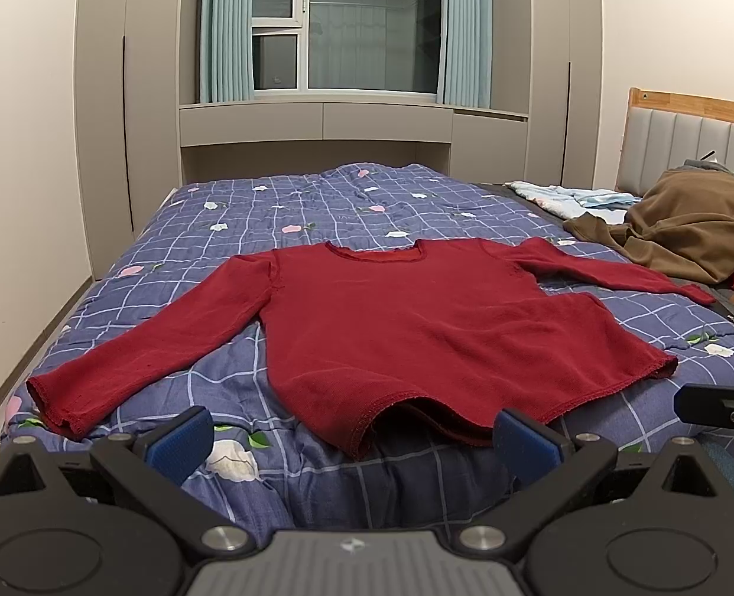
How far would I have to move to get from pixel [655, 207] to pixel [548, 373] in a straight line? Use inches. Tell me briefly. Straight-line distance, pixel [655, 207] to pixel [548, 373]: 36.9 inches.
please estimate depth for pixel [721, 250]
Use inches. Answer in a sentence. The distance between the lens and pixel [721, 250] is 29.8 inches.
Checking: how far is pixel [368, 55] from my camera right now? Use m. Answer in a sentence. From the viewpoint of this photo, pixel [368, 55] is 2.562 meters away.
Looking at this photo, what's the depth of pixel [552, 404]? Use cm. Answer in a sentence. The distance between the lens and pixel [552, 404] is 32.6 centimeters.
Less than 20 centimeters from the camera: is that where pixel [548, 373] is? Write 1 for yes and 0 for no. 0
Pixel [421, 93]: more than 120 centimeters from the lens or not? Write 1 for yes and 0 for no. 1
